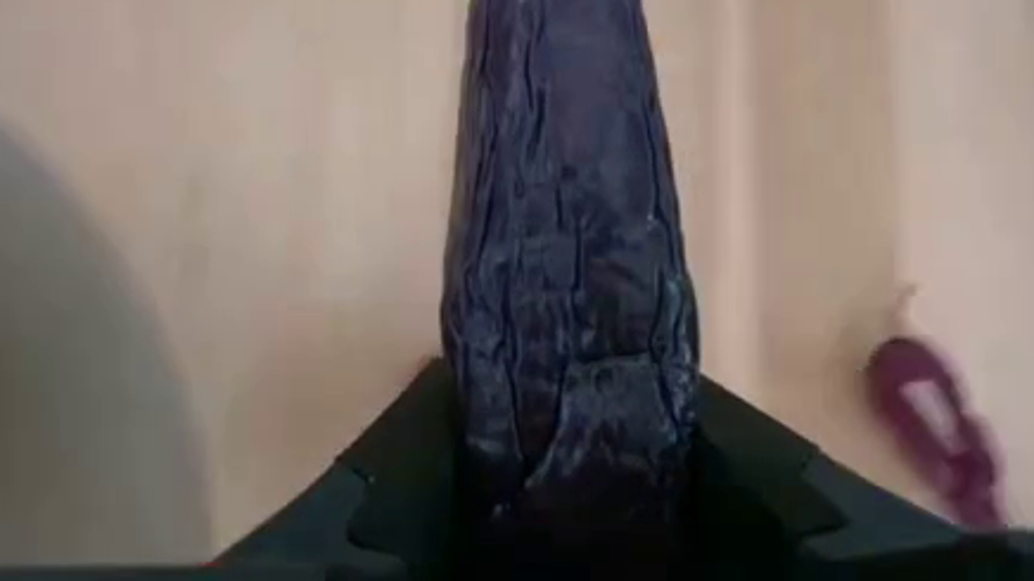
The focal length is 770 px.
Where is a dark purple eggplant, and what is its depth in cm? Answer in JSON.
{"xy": [567, 314], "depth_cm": 7.7}
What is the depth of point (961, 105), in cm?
23.8
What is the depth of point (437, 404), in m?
0.089
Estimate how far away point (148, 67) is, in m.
0.223
